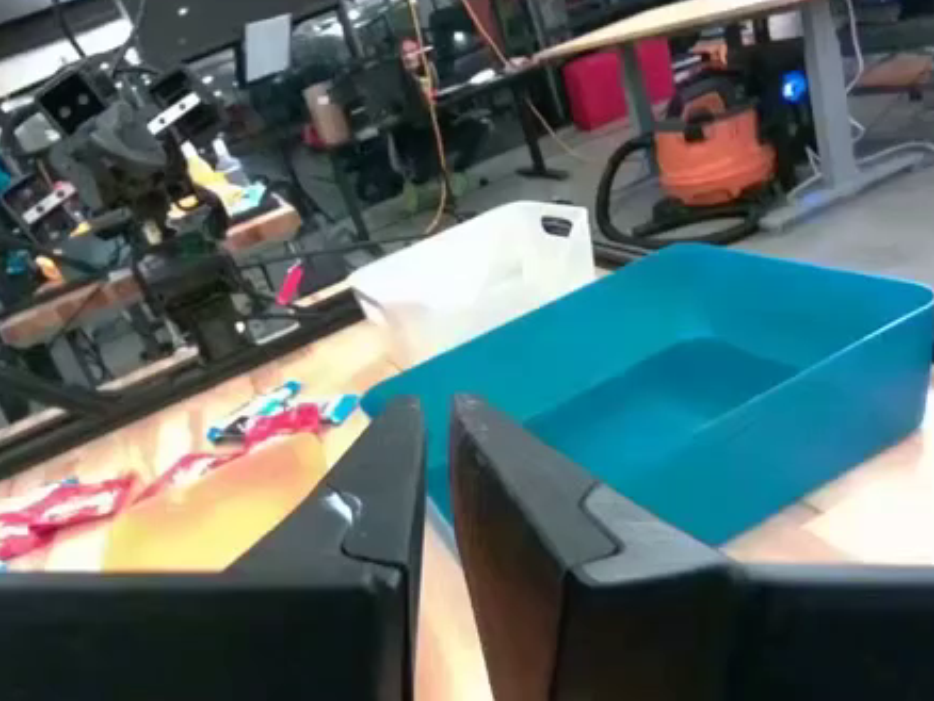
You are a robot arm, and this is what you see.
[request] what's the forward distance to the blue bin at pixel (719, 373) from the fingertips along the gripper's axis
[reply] About 28.4 centimetres.
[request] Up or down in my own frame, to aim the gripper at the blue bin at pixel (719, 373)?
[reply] Down.
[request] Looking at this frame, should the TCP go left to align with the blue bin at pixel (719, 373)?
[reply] No.
